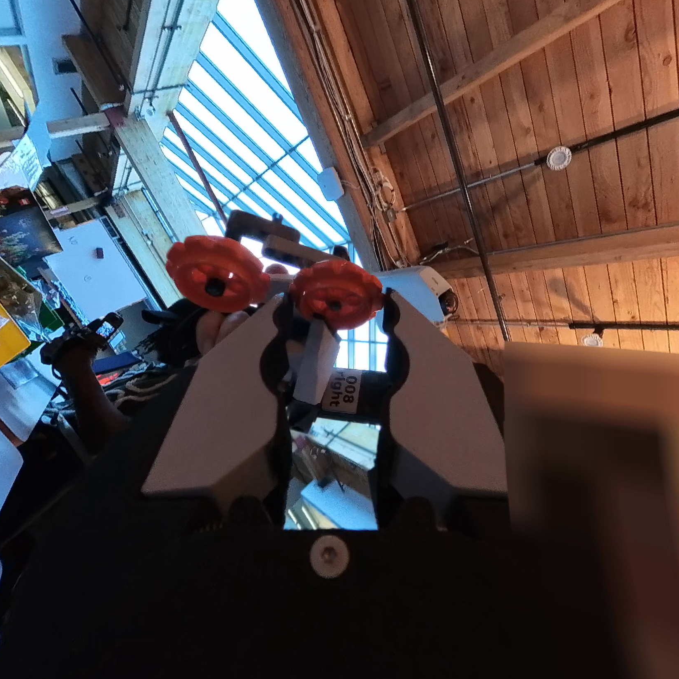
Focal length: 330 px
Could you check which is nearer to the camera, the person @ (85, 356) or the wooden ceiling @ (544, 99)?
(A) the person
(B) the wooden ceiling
(A) the person
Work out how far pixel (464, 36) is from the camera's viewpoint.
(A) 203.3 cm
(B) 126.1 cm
(A) 203.3 cm
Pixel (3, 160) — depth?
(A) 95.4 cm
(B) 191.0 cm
(A) 95.4 cm
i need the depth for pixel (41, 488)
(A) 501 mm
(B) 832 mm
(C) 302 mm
(B) 832 mm
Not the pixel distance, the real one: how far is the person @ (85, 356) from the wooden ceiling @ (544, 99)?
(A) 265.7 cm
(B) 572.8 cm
(A) 265.7 cm
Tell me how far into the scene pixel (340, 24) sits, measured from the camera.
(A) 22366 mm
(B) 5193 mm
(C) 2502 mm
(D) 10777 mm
(C) 2502 mm
